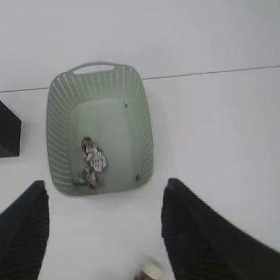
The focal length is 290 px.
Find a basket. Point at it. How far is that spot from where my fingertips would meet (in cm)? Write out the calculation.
Where the fingertips would meet: pixel (103, 187), depth ≈ 12.1 cm
Basket: pixel (61, 114), depth ≈ 49.9 cm
Ahead = object depth - fingertip depth = 49.9 - 12.1 = 37.8 cm
Right of the fingertips ≈ -7.7 cm
Down from the fingertips ≈ -4.7 cm
Straight-line distance = √(ahead² + right² + down²) = √(37.8² + (-7.7)² + (-4.7)²) = 38.9 cm
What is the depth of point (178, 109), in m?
0.523
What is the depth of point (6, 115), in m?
0.483
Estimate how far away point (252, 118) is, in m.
0.503
